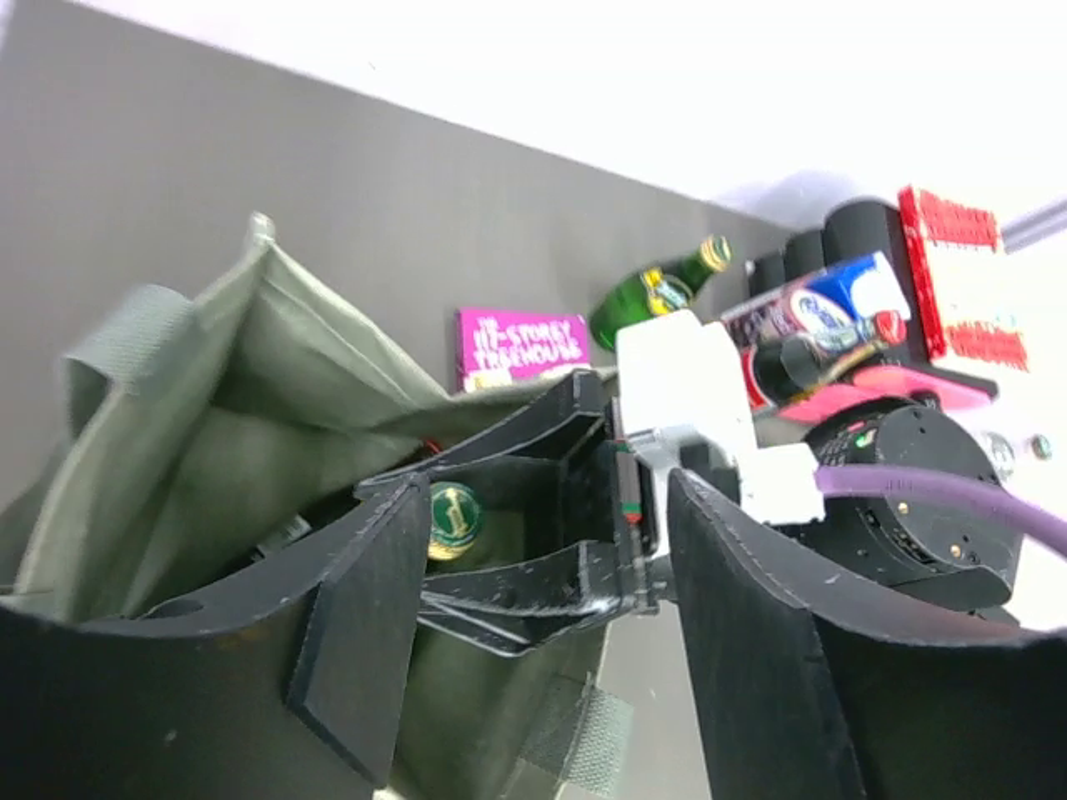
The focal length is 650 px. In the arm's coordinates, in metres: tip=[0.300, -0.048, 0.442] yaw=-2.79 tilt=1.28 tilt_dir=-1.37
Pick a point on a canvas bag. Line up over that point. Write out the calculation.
Canvas bag: at (227, 407)
Going straight down, the gripper lands at: (312, 601)
Error right in the image ~ -0.084 m
Error up in the image ~ 0.138 m
Image right, in the arm's axes = (cos(yaw), sin(yaw)) = (cos(-2.79), sin(-2.79)) = (-0.939, -0.344)
Image up, in the arm's axes = (-sin(yaw), cos(yaw)) = (0.344, -0.939)
Move = error right * image right + error up * image up = -0.084 * (-0.939, -0.344) + 0.138 * (0.344, -0.939) = (0.126, -0.101) m
New position = tip + move = (0.300, -0.048) + (0.126, -0.101) = (0.426, -0.149) m
Distance to move = sqrt(0.126**2 + (-0.101)**2) = 0.161 m
Lined up before the move (within 0.02 m)? 0.161 >= 0.02, so no
